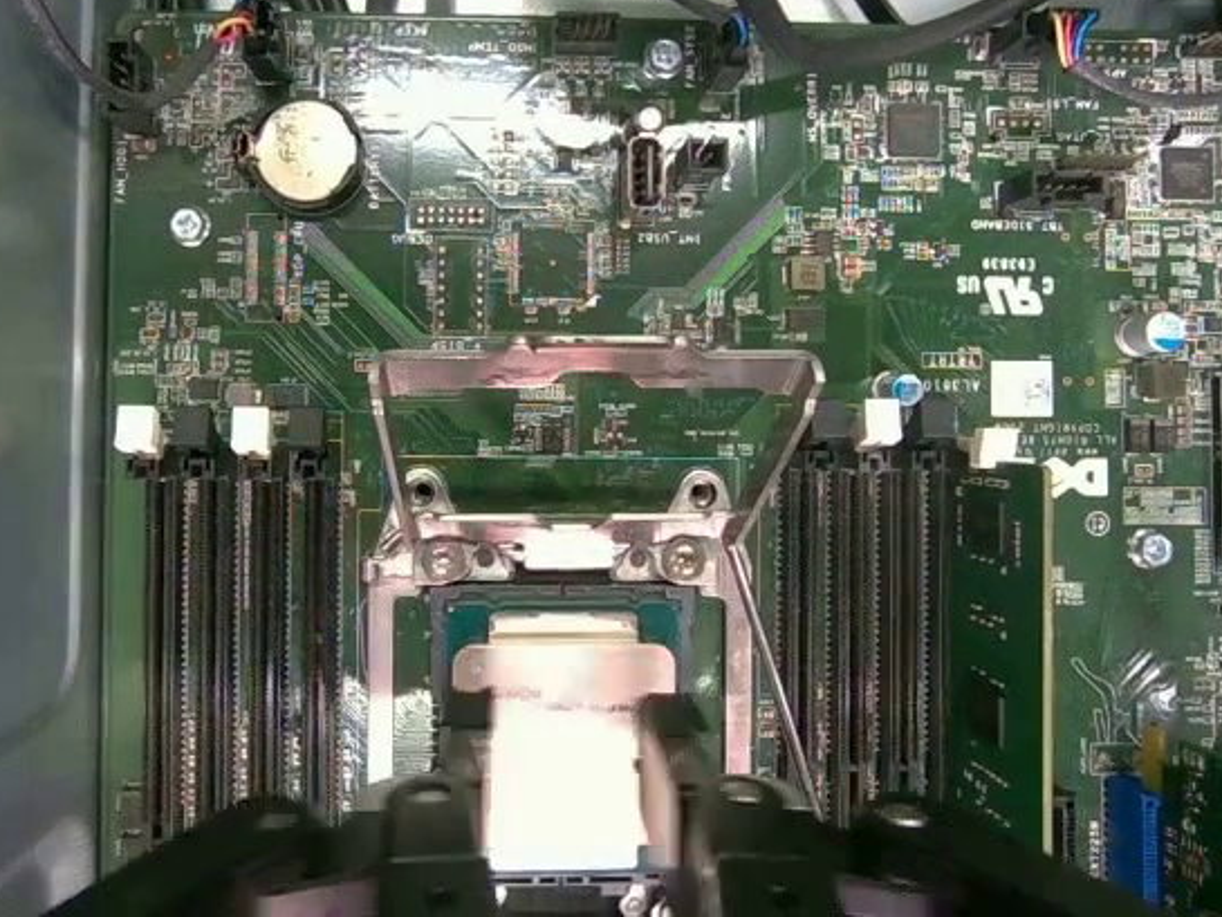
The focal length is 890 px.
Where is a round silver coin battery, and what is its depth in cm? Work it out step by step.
Pixel: (308, 151)
Edges: (265, 113), (352, 200)
Size in pixels = √((352 - 265)² + (200 - 113)²) = 123 px
True size ≈ 2.4 cm
Distance = focal length · true size / size in pixels = 890 · 2.4 / 123 = 17.4 cm
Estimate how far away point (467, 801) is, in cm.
10.6
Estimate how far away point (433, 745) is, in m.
0.175
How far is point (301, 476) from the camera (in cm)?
17.2
